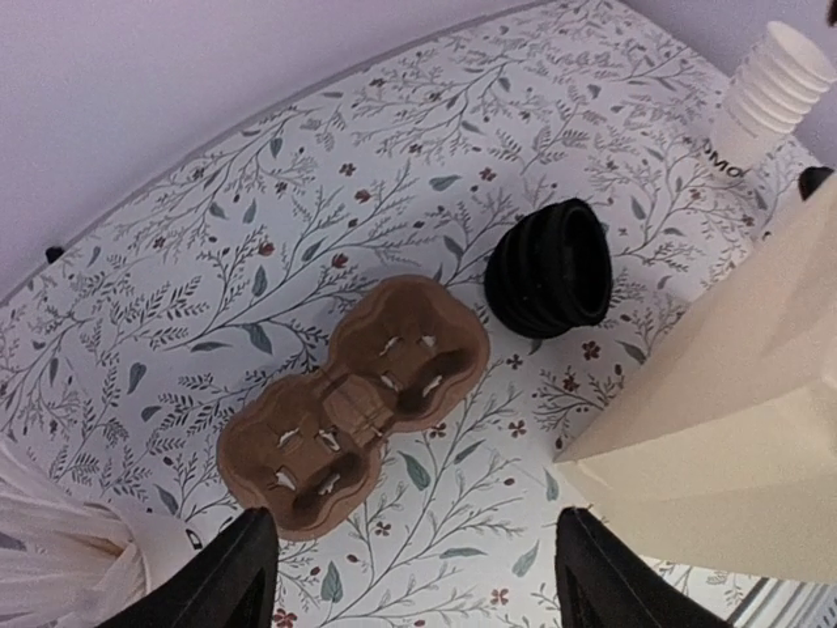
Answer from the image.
Query: The brown cup carrier at (x=355, y=406): left or right of the hand?
Result: left
Query: How far should I advance the hand so its fingertips are level with the brown cup carrier at (x=355, y=406)? Give it in inches. Just the number.
Result: 7.0
